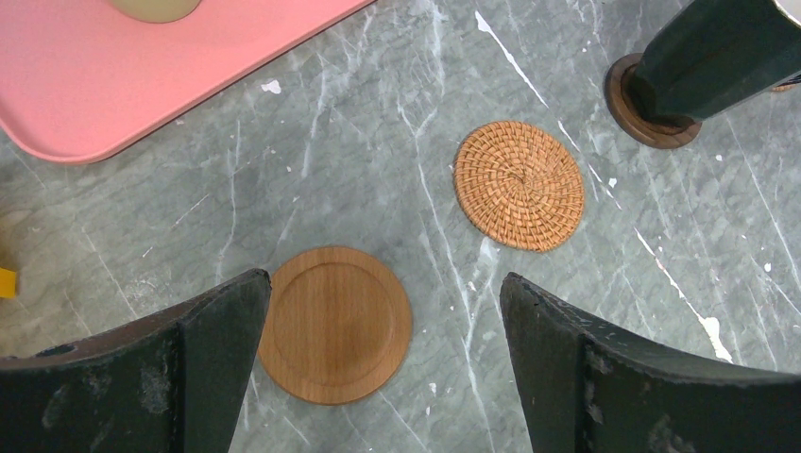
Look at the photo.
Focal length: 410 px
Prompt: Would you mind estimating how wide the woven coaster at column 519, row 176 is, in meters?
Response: 0.097 m.

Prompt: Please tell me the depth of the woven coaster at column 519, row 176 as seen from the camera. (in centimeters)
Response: 28.8 cm.

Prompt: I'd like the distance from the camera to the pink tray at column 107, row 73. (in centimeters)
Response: 25.5 cm.

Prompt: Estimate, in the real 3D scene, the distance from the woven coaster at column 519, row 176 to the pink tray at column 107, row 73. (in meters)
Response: 0.278 m.

